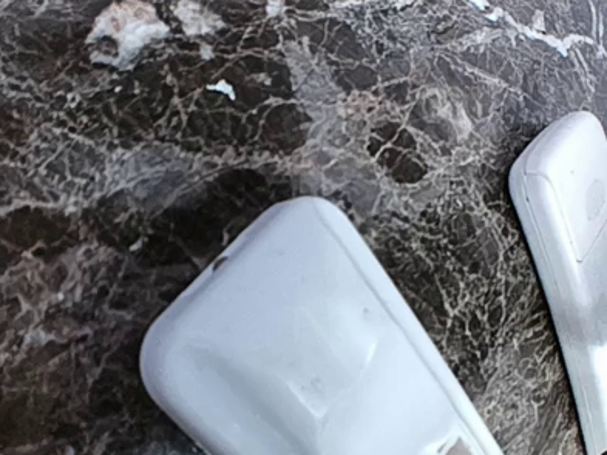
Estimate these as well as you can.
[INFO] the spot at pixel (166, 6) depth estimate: 9.7 cm
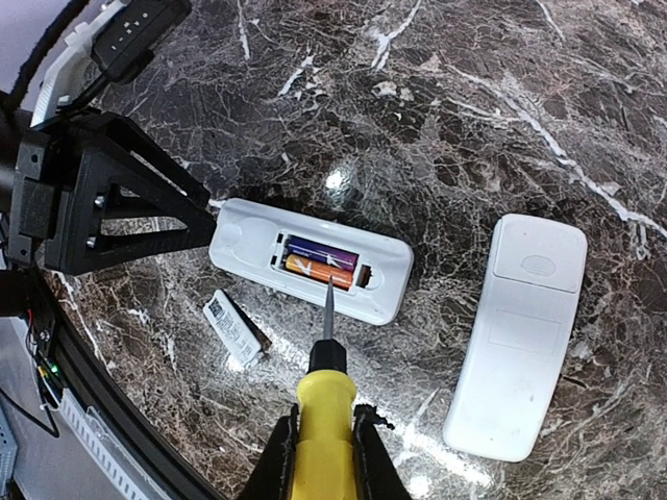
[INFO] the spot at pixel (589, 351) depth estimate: 16.0 cm
